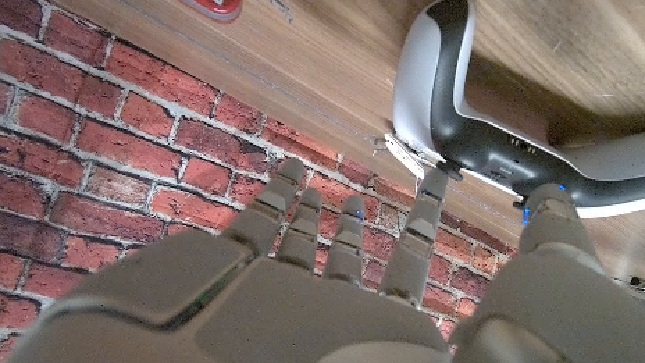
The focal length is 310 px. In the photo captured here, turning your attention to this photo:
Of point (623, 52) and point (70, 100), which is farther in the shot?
point (70, 100)

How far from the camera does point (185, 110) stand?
0.680 m

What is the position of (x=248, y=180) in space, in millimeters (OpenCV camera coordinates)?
(-159, 0, 726)

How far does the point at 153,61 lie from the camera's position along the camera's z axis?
663 mm

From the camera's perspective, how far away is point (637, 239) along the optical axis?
295mm

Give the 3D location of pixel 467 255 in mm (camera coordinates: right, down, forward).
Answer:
(402, 188, 789)

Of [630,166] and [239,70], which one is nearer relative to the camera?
[630,166]

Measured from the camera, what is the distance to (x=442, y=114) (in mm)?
145

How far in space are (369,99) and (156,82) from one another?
517 millimetres

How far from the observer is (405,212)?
75.7 cm

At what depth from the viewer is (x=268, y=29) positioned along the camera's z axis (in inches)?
10.74

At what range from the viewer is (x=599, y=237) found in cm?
35.1

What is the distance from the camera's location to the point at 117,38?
2.154ft

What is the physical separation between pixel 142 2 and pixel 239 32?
0.440ft

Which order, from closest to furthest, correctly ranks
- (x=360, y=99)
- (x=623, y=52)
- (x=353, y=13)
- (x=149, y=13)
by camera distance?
1. (x=623, y=52)
2. (x=353, y=13)
3. (x=360, y=99)
4. (x=149, y=13)

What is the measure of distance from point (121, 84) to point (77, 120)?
9.9 cm

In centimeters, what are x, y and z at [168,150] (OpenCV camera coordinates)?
(-30.1, -5.3, 68.4)

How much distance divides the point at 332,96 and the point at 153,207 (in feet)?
1.685

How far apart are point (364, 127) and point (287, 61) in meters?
0.125

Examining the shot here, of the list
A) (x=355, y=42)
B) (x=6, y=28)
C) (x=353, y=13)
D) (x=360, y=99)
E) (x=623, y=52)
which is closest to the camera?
(x=623, y=52)

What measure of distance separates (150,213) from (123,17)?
0.353 metres

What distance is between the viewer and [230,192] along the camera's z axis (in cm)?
72.2
